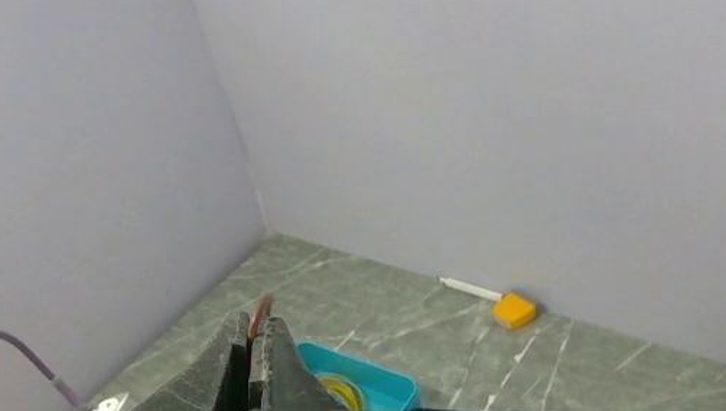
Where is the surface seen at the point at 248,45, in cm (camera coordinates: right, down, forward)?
(-17.2, -23.7, 93.5)

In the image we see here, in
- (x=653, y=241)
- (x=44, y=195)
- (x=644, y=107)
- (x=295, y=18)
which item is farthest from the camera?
(x=295, y=18)

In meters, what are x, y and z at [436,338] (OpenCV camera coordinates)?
(0.097, 0.181, 0.858)

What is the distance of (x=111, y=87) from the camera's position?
0.850m

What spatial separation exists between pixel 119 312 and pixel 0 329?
18.4 cm

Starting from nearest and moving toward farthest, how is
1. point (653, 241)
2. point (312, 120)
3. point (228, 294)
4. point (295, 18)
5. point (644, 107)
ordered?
point (644, 107) < point (653, 241) < point (295, 18) < point (312, 120) < point (228, 294)

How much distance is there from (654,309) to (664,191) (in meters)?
0.162

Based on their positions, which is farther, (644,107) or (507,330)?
(507,330)

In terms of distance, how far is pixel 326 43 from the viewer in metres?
0.848

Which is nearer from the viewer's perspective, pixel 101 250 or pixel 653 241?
pixel 653 241

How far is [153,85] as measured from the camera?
908 millimetres

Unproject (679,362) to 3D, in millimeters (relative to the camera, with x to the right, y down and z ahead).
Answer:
(363, 184, 763)

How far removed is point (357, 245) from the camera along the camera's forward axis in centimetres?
103.9

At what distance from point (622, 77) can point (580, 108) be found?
5.4 centimetres

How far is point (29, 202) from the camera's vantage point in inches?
30.34

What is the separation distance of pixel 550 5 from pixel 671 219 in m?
0.259

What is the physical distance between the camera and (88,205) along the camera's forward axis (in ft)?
2.774

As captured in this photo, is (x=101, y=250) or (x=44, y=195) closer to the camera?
(x=44, y=195)

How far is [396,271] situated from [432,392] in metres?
0.247

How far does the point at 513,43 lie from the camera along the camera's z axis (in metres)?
0.701

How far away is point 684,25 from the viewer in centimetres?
60.1

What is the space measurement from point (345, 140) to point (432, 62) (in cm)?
20.3

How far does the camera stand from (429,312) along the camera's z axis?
0.904 metres
